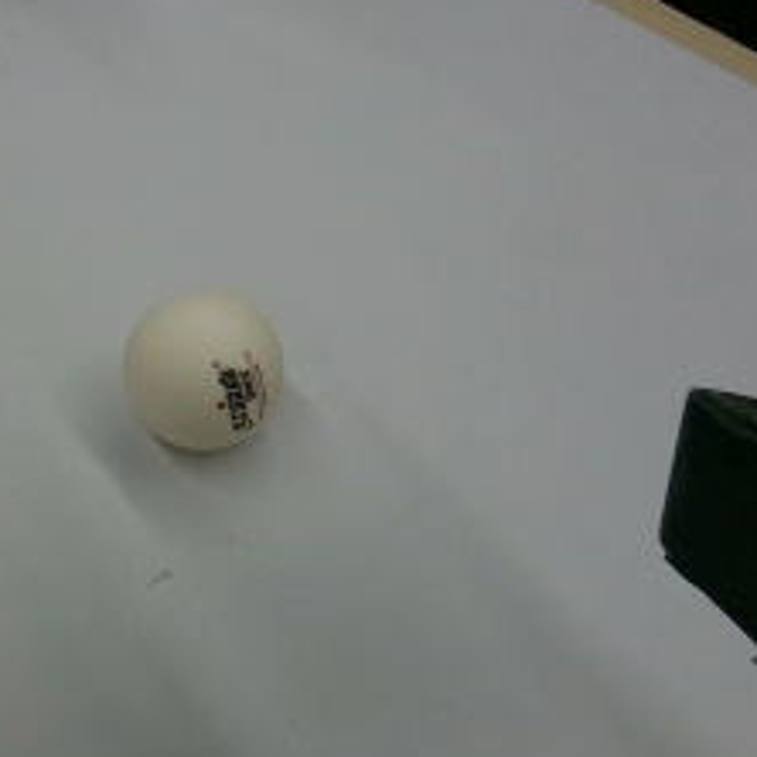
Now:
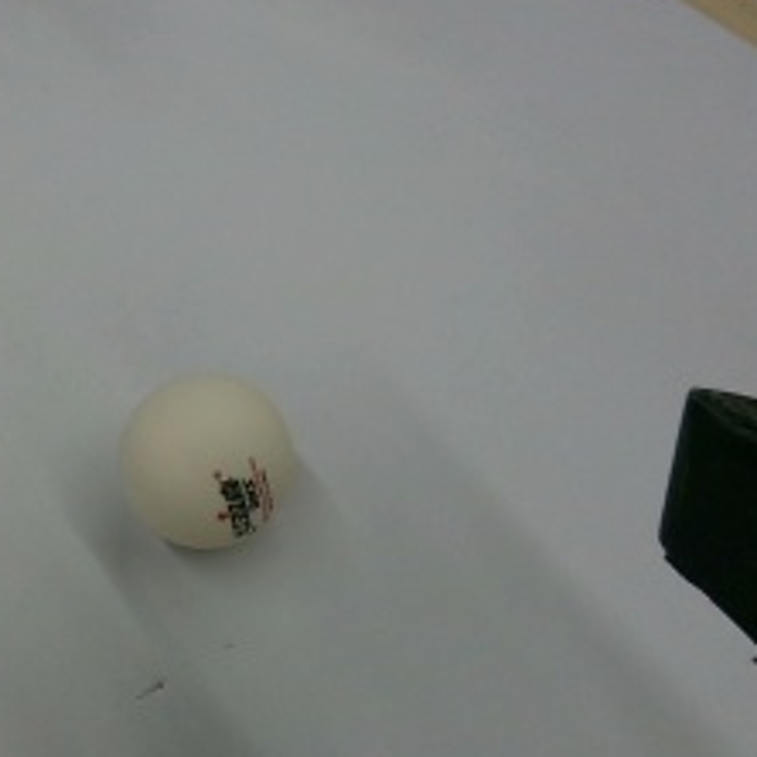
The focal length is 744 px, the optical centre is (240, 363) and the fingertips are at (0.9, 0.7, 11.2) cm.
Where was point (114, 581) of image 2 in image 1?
[118, 485]
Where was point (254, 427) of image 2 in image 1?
[249, 332]
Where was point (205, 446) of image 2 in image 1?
[203, 342]
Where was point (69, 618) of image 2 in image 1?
[77, 520]
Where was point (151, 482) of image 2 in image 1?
[152, 382]
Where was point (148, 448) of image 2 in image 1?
[149, 349]
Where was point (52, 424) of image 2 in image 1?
[56, 357]
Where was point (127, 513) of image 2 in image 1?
[129, 427]
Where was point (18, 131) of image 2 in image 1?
[19, 116]
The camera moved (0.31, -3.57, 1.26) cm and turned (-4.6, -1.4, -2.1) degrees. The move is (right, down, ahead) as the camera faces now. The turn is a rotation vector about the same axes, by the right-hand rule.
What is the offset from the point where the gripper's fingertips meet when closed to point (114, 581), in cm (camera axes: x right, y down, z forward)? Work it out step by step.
Same point in image 1: (118, 485)
Lens distortion: small
Corrected for the turn = (118, 485) rotated by (4.6, 1.4, 2.1) degrees = (134, 420)
Shift in y = 420 − 581 = -161 px
Pixels from centre = 420 − 363 = 57 px
Depth = (focal length × move down − pixels from centre × move ahead) / shift = (744 × (-3.57) − 57 × 1.26) / (-161) = (-2656.08 − 71.82) / (-161) = -2727.9 / (-161) = 16.9 cm
Right of the camera = (x − centre x) × depth / focal length = (114 − 240) × 16.9 / 744 = -2.9 cm
Down from the camera = (y − centre y) × depth / focal length = (581 − 363) × 16.9 / 744 = 5.0 cm
Offset = (right, down, depth) − fingertips = (-2.9, 5.0, 16.9) − (0.9, 0.7, 11.2) = (-3.8, 4.3, 5.7) cm
Between the fingers? no
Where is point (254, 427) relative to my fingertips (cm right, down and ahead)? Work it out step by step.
Same point in image 1: (249, 332)
Lens distortion: small
Corrected for the turn = (249, 332) rotated by (4.6, 1.4, 2.1) degrees = (270, 272)
Shift in y = 272 − 427 = -155 px
Pixels from centre = 272 − 363 = -91 px
Depth = (focal length × move down − pixels from centre × move ahead) / shift = (744 × (-3.57) − (-91) × 1.26) / (-155) = (-2656.08 − (-114.66)) / (-155) = -2541.42 / (-155) = 16.4 cm
Right of the camera = (x − centre x) × depth / focal length = (254 − 240) × 16.4 / 744 = 0.3 cm
Down from the camera = (y − centre y) × depth / focal length = (427 − 363) × 16.4 / 744 = 1.4 cm
Offset = (right, down, depth) − fingertips = (0.3, 1.4, 16.4) − (0.9, 0.7, 11.2) = (-0.6, 0.7, 5.2) cm
Between the fingers? no
